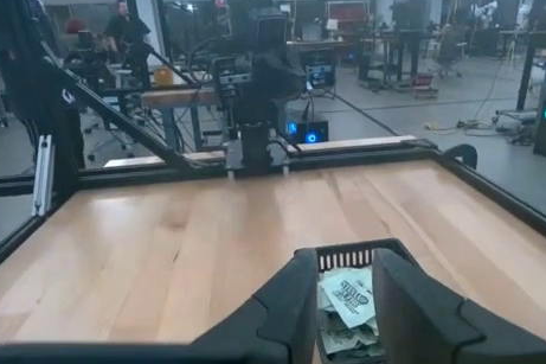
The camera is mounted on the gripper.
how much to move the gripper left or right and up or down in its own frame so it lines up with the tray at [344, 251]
Move the gripper 3 cm right and 13 cm down.

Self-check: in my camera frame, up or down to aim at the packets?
Down from the camera's view.

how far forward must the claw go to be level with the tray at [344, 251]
26 cm more.

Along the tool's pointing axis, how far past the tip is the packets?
Approximately 18 cm.

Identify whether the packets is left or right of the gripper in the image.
Hmm, right.

